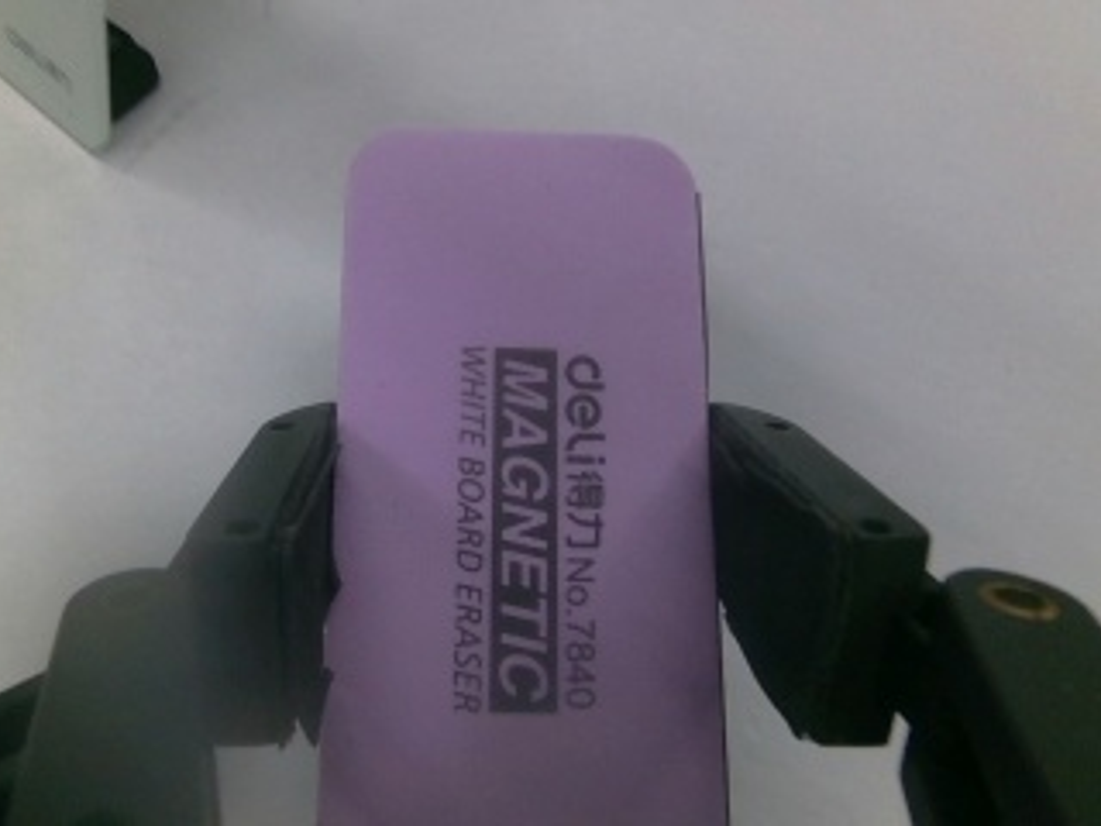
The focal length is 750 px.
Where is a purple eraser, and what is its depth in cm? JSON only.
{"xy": [528, 693], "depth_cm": 7.8}
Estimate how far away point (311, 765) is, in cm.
12.8
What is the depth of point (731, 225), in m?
0.18
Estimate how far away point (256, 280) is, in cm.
16.5
